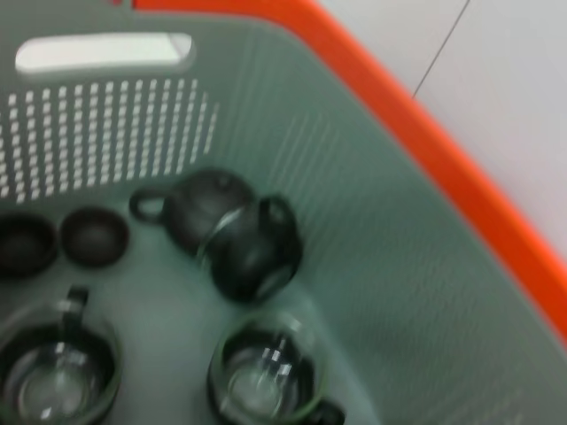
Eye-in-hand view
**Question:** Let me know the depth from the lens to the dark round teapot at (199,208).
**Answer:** 0.406 meters.

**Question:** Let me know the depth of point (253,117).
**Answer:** 0.416 meters.

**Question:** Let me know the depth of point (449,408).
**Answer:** 0.337 meters.

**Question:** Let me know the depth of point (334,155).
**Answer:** 0.369 meters.

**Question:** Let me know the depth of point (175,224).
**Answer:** 0.418 meters.

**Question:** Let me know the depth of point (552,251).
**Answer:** 0.277 meters.

